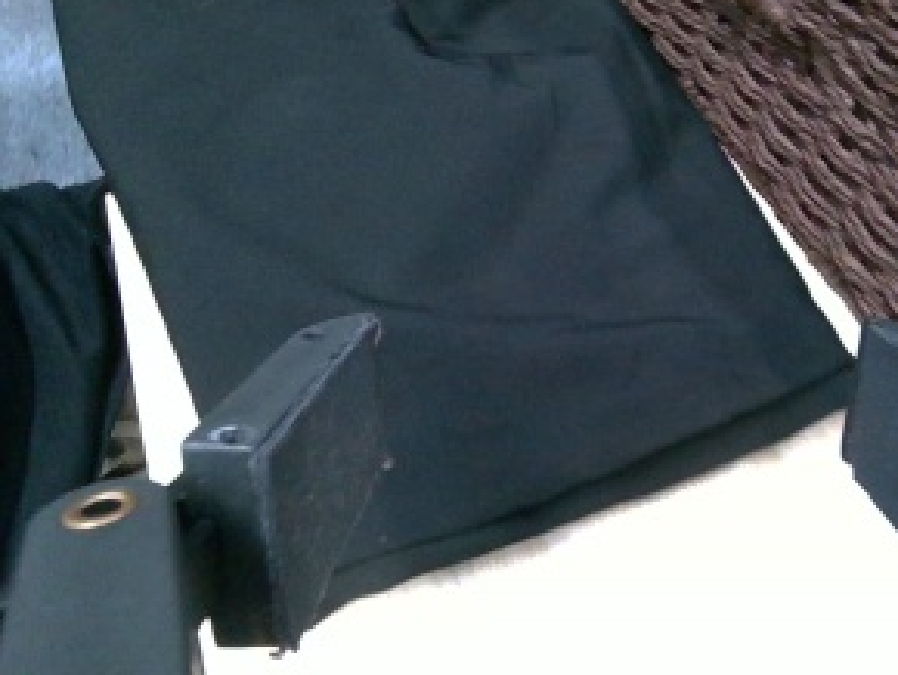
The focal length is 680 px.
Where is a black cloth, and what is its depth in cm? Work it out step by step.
Location: (404, 143)
Edge pixels: (163, 305), (678, 92)
Size in pixels = sqrt((678 - 163)^2 + (305 - 92)^2) = 557 px
True size ≈ 20.3 cm
Distance from the camera = focal length * true size / size in pixels = 680 * 20.3 / 557 = 24.8 cm
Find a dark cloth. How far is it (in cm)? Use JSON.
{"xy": [7, 351], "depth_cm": 28.2}
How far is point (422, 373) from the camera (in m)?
0.199
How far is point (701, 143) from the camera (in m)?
0.267
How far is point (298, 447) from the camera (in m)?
0.072
